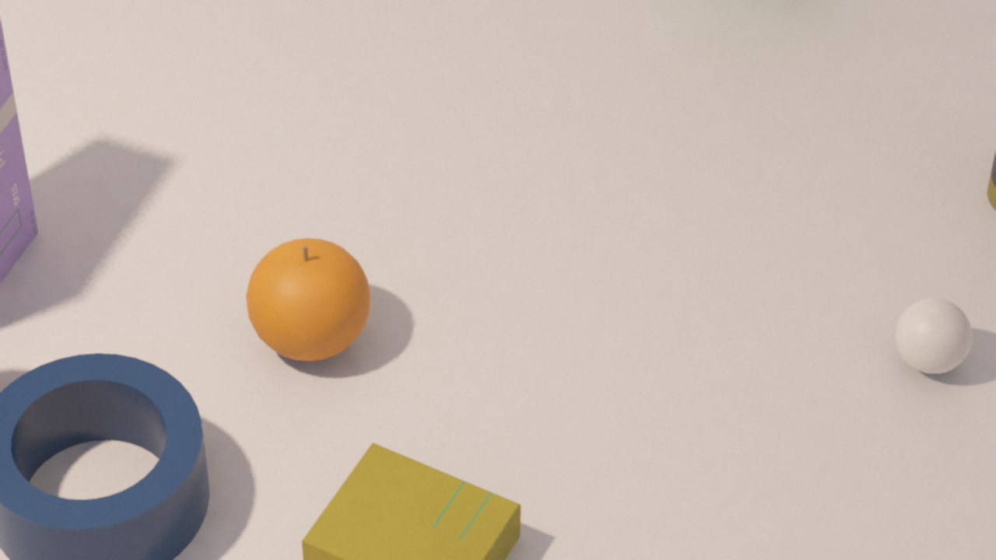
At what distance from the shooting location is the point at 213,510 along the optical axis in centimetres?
127.9

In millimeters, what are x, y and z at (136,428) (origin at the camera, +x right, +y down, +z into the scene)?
(-184, 76, 1296)

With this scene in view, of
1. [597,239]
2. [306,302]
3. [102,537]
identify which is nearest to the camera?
[102,537]

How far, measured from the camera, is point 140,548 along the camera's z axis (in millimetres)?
1235

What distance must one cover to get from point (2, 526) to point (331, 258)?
219 mm

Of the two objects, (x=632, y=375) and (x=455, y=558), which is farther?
(x=632, y=375)

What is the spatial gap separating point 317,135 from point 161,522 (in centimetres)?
31.3

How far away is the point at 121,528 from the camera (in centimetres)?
121.7

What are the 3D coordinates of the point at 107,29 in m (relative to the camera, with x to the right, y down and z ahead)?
(-0.234, -0.150, 1.525)

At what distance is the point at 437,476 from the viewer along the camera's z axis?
126.1cm

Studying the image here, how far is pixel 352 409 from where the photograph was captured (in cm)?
132.5

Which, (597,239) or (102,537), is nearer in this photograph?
(102,537)

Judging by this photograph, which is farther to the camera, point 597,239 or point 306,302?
point 597,239

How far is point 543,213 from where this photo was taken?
1.424m

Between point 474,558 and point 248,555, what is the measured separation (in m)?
0.117

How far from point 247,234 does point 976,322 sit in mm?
402

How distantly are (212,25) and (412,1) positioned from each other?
0.400 ft

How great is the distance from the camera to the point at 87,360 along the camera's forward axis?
128.3 centimetres

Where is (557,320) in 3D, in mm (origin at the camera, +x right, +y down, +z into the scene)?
(32, 22, 1370)

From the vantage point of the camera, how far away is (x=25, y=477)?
4.209ft

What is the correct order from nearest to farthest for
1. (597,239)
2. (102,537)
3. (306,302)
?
(102,537)
(306,302)
(597,239)

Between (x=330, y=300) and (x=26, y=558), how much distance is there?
202 millimetres

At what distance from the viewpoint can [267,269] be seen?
131.8 centimetres
